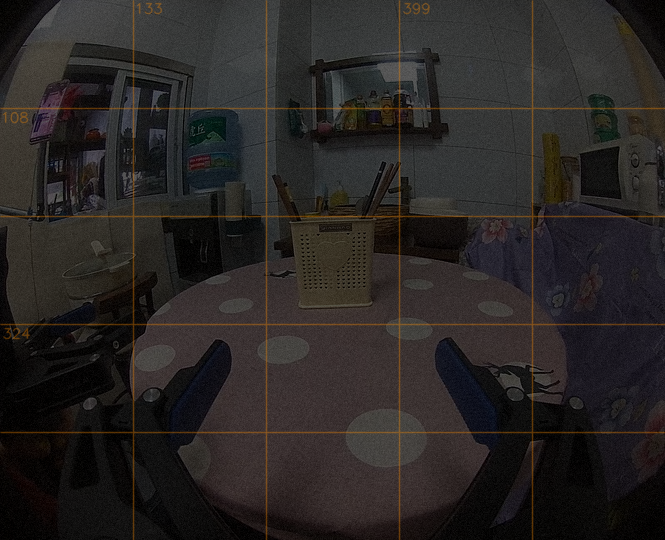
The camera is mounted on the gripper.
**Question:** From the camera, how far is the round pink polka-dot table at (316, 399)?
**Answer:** 24cm

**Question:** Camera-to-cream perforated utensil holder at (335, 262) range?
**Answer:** 43cm

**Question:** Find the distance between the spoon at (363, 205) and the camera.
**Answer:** 44cm

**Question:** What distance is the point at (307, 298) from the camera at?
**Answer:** 45cm

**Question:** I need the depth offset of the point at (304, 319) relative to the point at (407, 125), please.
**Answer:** -71cm

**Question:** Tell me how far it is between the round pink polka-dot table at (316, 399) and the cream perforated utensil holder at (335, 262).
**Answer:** 24cm

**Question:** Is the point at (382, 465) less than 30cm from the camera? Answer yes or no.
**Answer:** Yes

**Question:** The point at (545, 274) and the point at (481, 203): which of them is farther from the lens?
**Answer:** The point at (481, 203)

